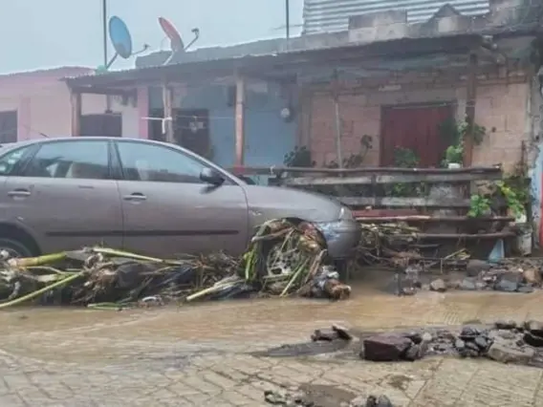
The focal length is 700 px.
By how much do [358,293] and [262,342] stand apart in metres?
2.66

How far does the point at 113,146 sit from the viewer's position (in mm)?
7352

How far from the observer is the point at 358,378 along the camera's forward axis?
3.71 meters

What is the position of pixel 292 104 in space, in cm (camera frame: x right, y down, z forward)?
(38, -183, 1301)

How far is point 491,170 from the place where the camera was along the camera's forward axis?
9172 millimetres

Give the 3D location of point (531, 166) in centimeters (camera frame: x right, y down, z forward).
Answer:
(385, -55, 1045)

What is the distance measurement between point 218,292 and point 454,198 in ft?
13.0

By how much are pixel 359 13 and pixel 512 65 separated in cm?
548

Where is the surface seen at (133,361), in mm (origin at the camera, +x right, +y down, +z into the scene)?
(-820, 940, 4190)

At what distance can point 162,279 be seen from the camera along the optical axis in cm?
695

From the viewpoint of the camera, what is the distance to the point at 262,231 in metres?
7.16

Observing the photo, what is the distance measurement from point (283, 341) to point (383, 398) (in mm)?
1707

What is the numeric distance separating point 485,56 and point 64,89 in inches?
386

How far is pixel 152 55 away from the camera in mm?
16132

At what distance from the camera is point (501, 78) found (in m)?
10.8

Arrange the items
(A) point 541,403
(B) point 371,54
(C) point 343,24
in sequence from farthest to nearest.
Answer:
(C) point 343,24, (B) point 371,54, (A) point 541,403

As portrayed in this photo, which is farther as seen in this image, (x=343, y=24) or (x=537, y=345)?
(x=343, y=24)

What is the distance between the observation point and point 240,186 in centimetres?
732

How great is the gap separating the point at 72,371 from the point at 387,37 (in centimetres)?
1016

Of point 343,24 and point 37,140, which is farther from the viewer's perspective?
point 343,24

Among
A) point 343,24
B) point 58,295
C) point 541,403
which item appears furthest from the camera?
point 343,24

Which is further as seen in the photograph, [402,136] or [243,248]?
[402,136]

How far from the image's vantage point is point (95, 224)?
7.04m
